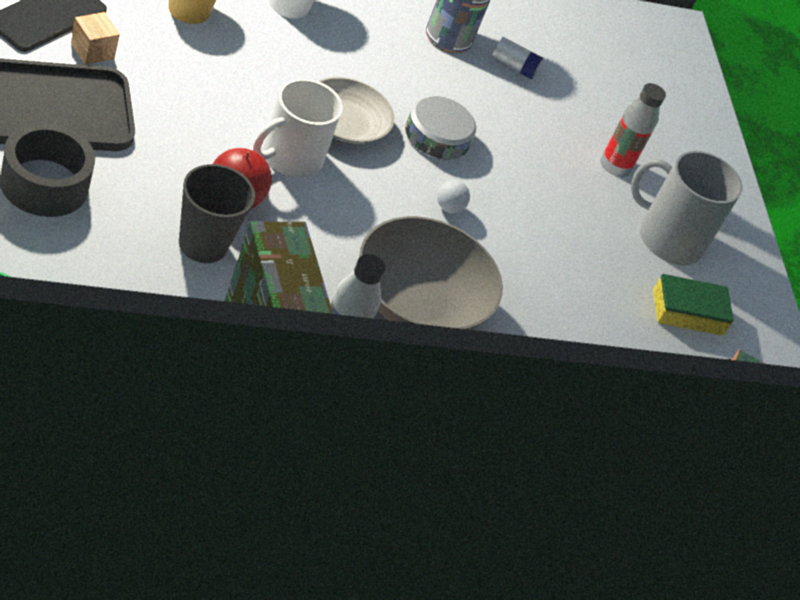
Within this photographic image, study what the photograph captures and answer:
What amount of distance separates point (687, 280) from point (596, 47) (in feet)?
1.485

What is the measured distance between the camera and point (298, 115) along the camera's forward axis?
204.1cm

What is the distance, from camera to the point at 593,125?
224.1 centimetres

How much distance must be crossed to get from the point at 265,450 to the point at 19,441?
0.184m

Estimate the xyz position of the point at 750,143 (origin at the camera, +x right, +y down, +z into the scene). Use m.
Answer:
(0.759, -0.339, 3.698)

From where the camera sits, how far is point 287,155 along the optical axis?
6.537 feet

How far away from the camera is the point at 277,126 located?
1.955m

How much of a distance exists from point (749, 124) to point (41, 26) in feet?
6.804

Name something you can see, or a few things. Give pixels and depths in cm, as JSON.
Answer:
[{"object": "mug", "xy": [684, 212], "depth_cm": 205.0}, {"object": "battery", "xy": [517, 57], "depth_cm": 224.5}]

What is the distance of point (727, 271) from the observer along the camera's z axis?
2127 mm

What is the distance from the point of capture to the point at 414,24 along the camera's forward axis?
2273 millimetres

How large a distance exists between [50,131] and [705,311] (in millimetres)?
786

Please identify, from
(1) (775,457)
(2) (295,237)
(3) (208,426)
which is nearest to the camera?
(3) (208,426)

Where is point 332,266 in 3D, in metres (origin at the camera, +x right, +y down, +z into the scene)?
(-0.077, -0.038, 1.938)

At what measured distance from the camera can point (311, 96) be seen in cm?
201.8

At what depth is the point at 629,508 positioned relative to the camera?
141.3 cm

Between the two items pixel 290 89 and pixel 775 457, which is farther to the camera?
pixel 290 89

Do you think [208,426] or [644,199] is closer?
[208,426]
